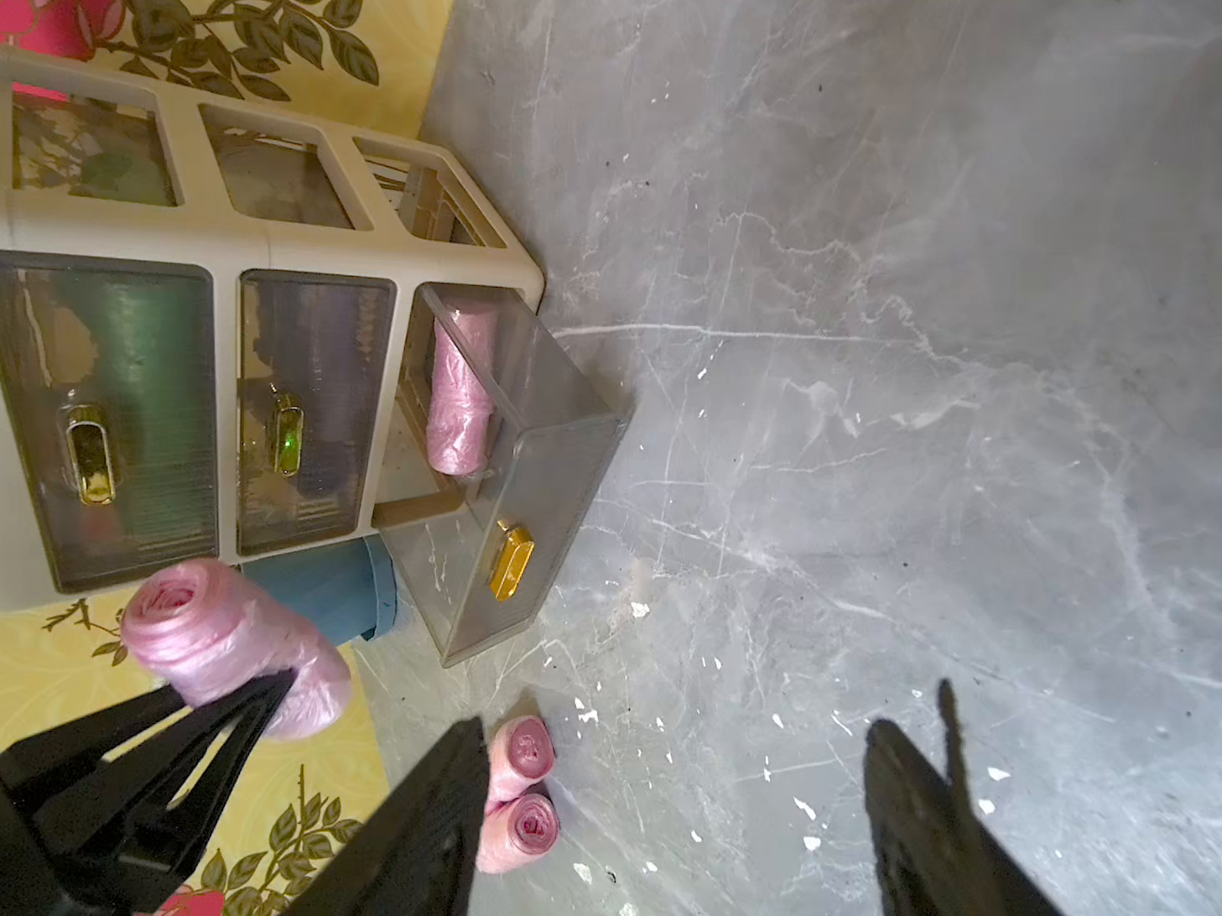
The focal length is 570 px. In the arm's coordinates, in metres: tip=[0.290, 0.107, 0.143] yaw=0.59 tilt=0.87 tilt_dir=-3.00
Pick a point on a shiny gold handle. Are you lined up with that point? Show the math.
Shiny gold handle: pixel (512, 567)
Spot straight below the gripper: (967, 554)
Offset right in the image ≈ -0.211 m
Offset up in the image ≈ -0.050 m
Image right, in the arm's axes = (cos(yaw), sin(yaw)) = (cos(0.59), sin(0.59)) = (0.831, 0.556)
Image up, in the arm's axes = (-sin(yaw), cos(yaw)) = (-0.556, 0.831)
Move = offset right × image right + offset up × image up = -0.211 × (0.831, 0.556) + (-0.050) × (-0.556, 0.831) = (-0.148, -0.159) m
Target = tip + move = (0.290, 0.107) + (-0.148, -0.159) = (0.142, -0.052) m
Length of the move = √((-0.148)² + (-0.159)²) = 0.217 m
Lined up (within 0.02 m)? 0.217 ≥ 0.02, so no
